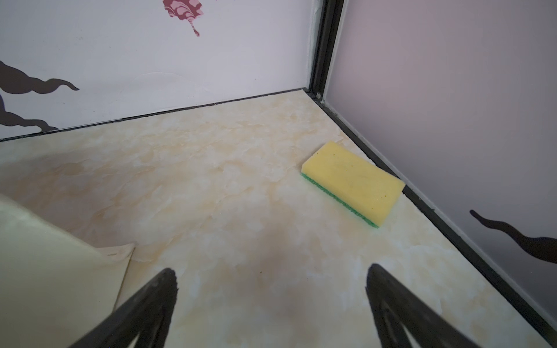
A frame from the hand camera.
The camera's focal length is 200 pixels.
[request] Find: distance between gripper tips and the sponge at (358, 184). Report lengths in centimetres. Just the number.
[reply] 19.9
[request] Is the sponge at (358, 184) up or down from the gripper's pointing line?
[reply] down
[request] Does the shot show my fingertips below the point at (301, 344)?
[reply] no
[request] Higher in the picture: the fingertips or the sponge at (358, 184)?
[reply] the sponge at (358, 184)
